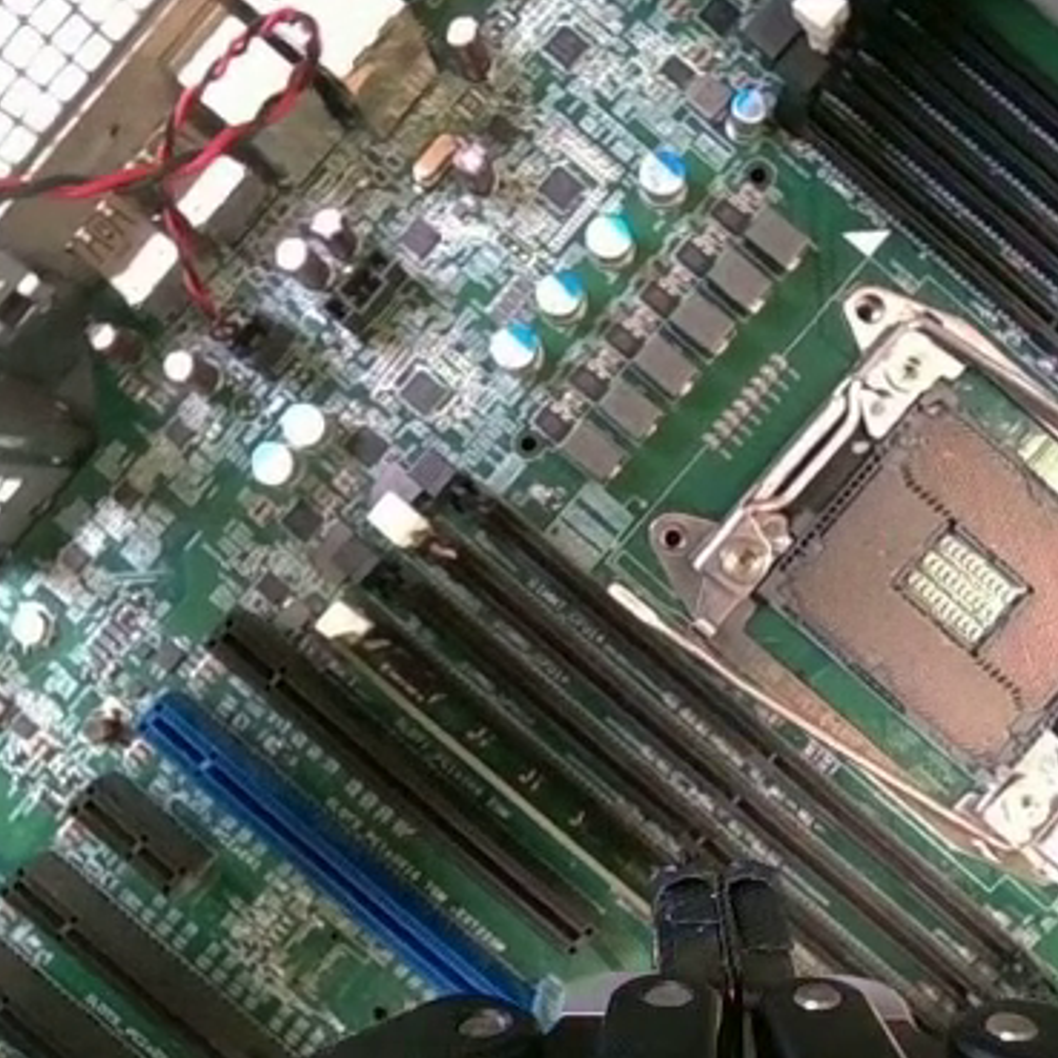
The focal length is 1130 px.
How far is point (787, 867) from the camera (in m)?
0.214
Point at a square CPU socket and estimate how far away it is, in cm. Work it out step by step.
Position in the image: (950, 577)
Endpoints: (878, 687), (1042, 487)
Span in the image = √((1042 − 878)² + (687 − 487)²) = 259 px
Physical span ≈ 4.8 cm
Distance from the camera = focal length × physical span / span in the image = 1130 × 4.8 / 259 = 20.9 cm
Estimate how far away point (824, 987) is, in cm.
11.8
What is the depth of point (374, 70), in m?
0.190
